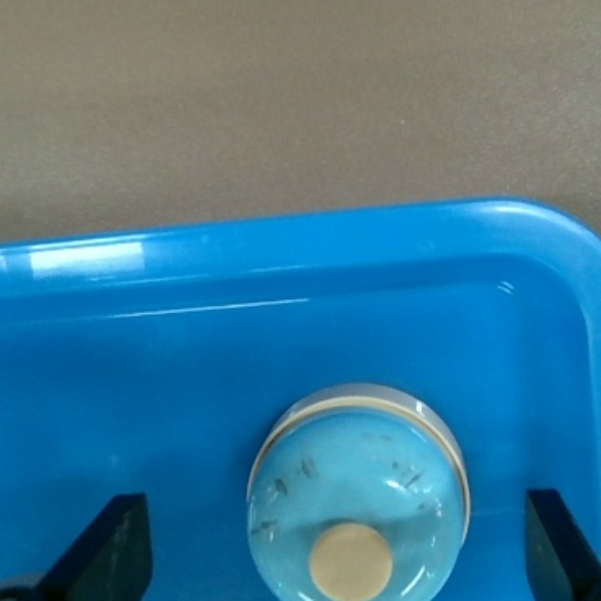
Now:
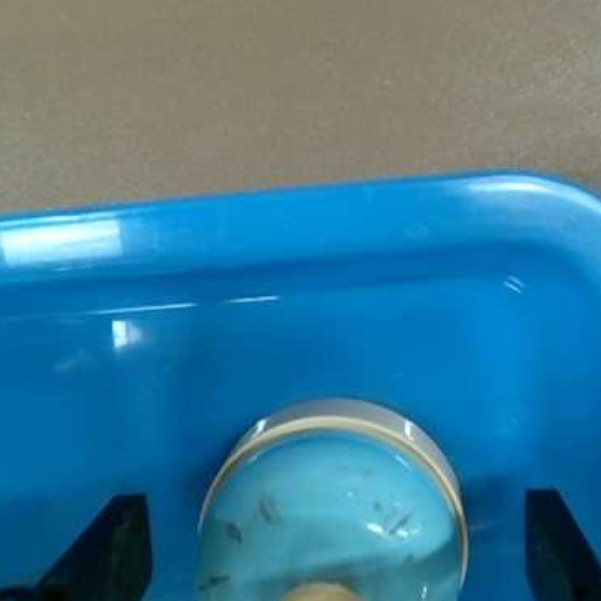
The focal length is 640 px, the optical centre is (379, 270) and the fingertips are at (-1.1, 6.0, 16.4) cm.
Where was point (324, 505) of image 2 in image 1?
[352, 464]
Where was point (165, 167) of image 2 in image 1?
[219, 192]
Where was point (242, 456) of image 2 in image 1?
[284, 429]
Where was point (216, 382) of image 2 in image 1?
[259, 370]
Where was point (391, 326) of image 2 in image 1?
[405, 323]
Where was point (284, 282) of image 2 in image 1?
[315, 286]
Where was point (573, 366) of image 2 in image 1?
[555, 357]
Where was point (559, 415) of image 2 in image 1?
[543, 401]
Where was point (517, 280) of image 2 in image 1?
[509, 284]
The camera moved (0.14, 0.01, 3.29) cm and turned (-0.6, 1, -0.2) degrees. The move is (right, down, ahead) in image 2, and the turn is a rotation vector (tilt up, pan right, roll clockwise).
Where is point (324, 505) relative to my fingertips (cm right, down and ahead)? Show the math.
Same point in image 1: (352, 464)
Lens distortion: small
Without the rotation = (352, 464) rotated by (0.6, -1, 0.2) degrees = (340, 457)
Parallax in y = 457 - 505 = -48 px
Pixels from centre = 457 - 270 = 187 px
Depth = (focal length * move down - pixels from centre * move ahead) / parallax = (640 * 0.01 - 187 * 3.29) / (-48) = (6.4 - 615.23) / (-48) = -608.83 / (-48) = 12.7 cm
Right of the camera = (x - centre x) * depth / focal length = (324 - 379) * 12.7 / 640 = -1.1 cm
Down from the camera = (y - centre y) * depth / focal length = (505 - 270) * 12.7 / 640 = 4.7 cm
From the fingertips = (right, down, depth) - fingertips = (-1.1, 4.7, 12.7) - (-1.1, 6.0, 16.4) = (0.0, -1.3, -3.7) cm
Is that point where the fingertips would close? maybe
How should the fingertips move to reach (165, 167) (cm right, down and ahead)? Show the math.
Same point in image 1: (219, 192)
Lens distortion: small
Without the rotation = (219, 192) rotated by (0.6, -1, 0.2) degrees = (207, 184)
Parallax in x = 207 - 165 = 42 px
Pixels from centre = 207 - 379 = -172 px
Depth = (focal length * move right - pixels from centre * move ahead) / parallax = (640 * 0.14 - (-172) * 3.29) / 42 = (89.6 - (-565.88)) / 42 = 655.48 / 42 = 15.6 cm
Right of the camera = (x - centre x) * depth / focal length = (165 - 379) * 15.6 / 640 = -5.2 cm
Down from the camera = (y - centre y) * depth / focal length = (167 - 270) * 15.6 / 640 = -2.5 cm
From the fingertips = (right, down, depth) - fingertips = (-5.2, -2.5, 15.6) - (-1.1, 6.0, 16.4) = (-4.1, -8.5, -0.8) cm
Is that point where the fingertips would close? no
